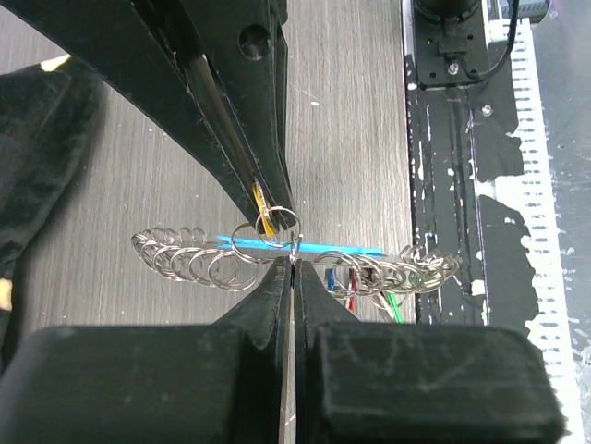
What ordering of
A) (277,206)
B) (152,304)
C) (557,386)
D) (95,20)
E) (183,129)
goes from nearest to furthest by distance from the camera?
1. (95,20)
2. (183,129)
3. (277,206)
4. (557,386)
5. (152,304)

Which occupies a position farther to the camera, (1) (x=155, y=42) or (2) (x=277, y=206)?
(2) (x=277, y=206)

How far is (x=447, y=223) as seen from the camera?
352 mm

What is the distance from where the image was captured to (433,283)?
169 millimetres

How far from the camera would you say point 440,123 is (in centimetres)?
37.0

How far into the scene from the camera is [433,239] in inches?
13.84

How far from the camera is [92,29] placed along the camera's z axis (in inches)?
3.07

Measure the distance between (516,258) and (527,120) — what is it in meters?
0.139

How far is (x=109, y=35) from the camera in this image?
0.080 metres

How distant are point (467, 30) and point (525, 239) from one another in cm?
22.2

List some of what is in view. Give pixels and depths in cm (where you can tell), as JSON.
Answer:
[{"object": "keyring", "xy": [199, 265]}, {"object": "keys", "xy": [355, 287], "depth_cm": 16.1}, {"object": "smooth light-blue strip", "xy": [323, 250]}]

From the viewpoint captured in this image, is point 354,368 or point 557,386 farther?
point 557,386

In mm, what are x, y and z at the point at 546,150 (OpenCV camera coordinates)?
(244, -71, 348)

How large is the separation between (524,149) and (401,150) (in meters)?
0.117

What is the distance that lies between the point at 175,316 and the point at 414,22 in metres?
0.405

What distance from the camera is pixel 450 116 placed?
0.370 meters

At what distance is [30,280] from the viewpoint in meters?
0.411

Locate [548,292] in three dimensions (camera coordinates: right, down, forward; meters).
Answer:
(0.230, 0.063, 0.325)
